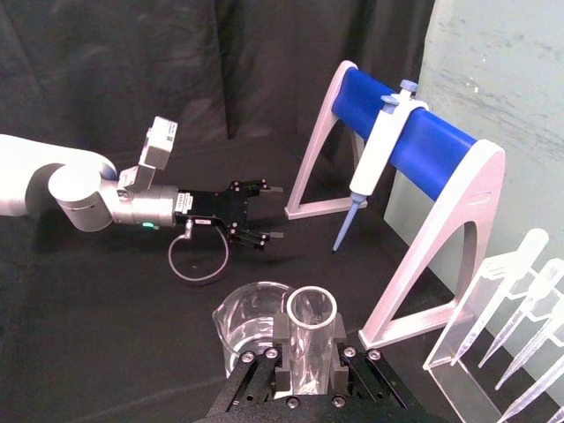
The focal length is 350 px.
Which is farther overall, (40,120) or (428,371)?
(40,120)

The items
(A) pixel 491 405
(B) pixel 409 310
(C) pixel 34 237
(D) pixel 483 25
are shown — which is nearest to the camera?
(A) pixel 491 405

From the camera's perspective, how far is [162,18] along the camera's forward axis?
687 millimetres

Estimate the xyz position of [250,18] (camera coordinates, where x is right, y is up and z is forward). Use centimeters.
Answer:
(-6.8, 41.0, 73.7)

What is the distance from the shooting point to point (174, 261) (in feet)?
1.778

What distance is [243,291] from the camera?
359 mm

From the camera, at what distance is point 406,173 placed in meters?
0.392

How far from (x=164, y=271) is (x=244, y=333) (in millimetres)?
197

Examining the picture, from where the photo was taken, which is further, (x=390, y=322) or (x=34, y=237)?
(x=34, y=237)

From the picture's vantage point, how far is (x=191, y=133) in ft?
2.800

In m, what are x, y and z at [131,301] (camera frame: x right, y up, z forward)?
(-0.209, -0.126, 0.481)

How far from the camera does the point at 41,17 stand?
63.1 cm

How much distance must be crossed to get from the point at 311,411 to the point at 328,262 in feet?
1.559

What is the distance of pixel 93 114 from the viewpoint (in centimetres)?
75.7

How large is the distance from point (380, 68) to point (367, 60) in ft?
0.122

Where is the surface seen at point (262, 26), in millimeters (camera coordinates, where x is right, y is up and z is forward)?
(-42, 403, 752)

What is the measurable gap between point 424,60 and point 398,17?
0.441 feet

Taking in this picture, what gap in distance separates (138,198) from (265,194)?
0.178m

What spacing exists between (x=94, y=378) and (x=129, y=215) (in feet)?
0.645

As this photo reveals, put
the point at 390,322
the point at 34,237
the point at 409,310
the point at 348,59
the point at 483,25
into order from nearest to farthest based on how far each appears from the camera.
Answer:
the point at 390,322 → the point at 409,310 → the point at 34,237 → the point at 483,25 → the point at 348,59

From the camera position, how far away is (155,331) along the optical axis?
44.7 cm

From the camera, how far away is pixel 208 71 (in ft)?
2.547

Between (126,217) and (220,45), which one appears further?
(220,45)
